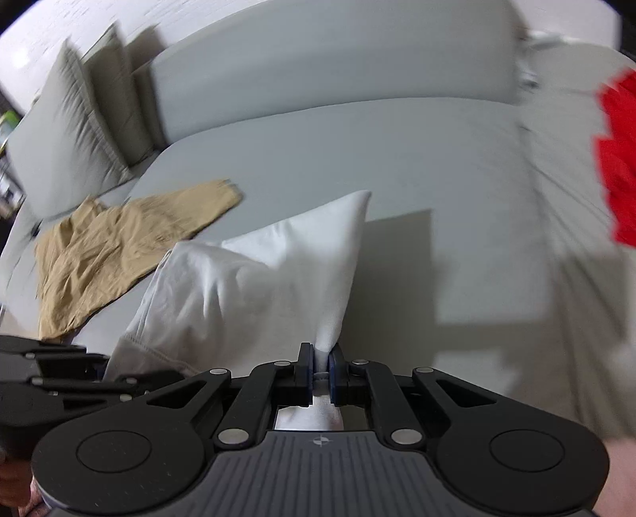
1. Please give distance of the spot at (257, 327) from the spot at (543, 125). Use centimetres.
about 45.0 cm
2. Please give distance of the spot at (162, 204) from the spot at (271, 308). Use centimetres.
about 37.6 cm
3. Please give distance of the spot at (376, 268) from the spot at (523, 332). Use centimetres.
about 13.6 cm
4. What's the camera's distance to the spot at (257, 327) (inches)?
about 7.0 in
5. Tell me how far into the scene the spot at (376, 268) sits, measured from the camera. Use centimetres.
about 25.6 cm
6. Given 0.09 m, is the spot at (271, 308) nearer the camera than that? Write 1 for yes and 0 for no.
0
